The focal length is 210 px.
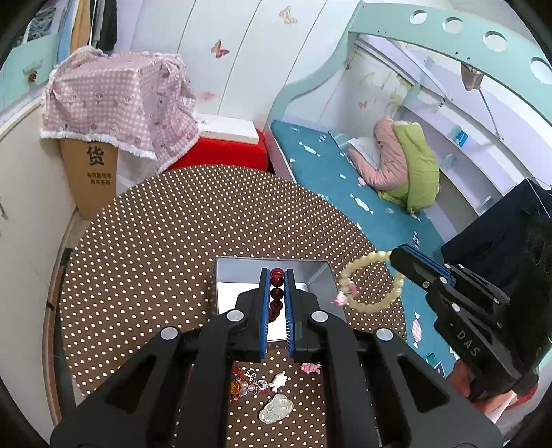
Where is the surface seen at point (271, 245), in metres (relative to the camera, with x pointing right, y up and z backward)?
(-0.006, -0.038, -0.340)

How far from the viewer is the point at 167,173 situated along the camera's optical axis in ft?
1.200

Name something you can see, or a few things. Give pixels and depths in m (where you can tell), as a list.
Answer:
- round dotted table (155, 241): 0.268 m
- dark red bead bracelet (276, 293)
- open silver tin box (318, 275): 0.279 m
- yellow bracelet (371, 279)
- white charm (278, 379): 0.196 m
- pink charm (310, 368): 0.218 m

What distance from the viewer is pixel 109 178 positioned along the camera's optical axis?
0.755 m

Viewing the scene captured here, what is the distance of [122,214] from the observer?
0.891ft

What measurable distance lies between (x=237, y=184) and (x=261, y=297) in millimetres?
351

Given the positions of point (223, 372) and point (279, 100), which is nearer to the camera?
point (223, 372)

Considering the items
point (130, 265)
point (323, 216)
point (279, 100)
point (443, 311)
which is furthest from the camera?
point (279, 100)

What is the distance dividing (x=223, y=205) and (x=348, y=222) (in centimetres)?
27.2

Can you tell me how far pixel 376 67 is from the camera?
1222 mm

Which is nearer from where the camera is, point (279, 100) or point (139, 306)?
point (139, 306)

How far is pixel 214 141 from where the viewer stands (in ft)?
3.885

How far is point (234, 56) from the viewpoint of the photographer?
1.049 metres

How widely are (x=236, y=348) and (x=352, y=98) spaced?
1.855 m

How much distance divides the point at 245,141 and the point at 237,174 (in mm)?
945

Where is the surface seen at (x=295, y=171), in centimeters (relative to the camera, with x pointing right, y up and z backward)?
(10.5, 27.2, -110.9)

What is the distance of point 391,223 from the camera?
110.7cm

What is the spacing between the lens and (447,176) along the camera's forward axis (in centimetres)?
114.8
